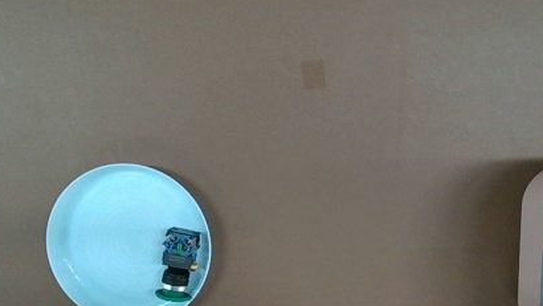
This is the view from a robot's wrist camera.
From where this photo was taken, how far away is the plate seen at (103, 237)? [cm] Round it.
That's 58 centimetres.
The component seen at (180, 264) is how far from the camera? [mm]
Depth: 555 millimetres.
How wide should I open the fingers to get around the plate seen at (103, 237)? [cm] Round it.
18 centimetres wide.
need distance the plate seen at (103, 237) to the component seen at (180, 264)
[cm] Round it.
Close to 10 centimetres.
